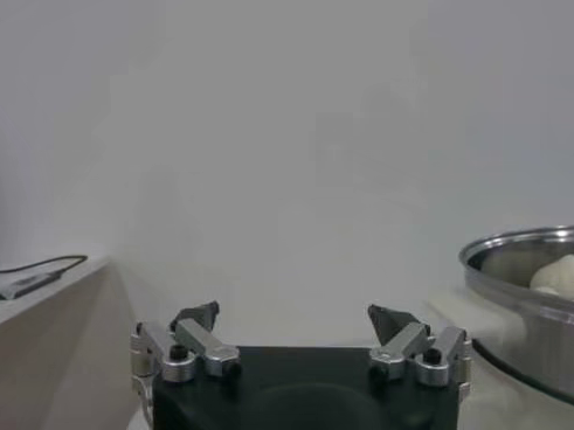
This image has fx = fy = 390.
In this photo, of the spot at (x=87, y=127) and the spot at (x=540, y=256), the more distant one is the spot at (x=87, y=127).
In the real scene, the spot at (x=87, y=127) and the spot at (x=182, y=160) are separated by 17.4cm, point to point.
In this image, the depth of the spot at (x=520, y=78) is roughly 63.4cm.
In this image, the depth of the spot at (x=45, y=257) is roughly 67.1cm.
The camera sees the spot at (x=268, y=173) at a depth of 65.4cm.
The spot at (x=25, y=160) lies at roughly 65.6cm from the camera.
The spot at (x=182, y=160) appears at a camera distance of 65.3cm.
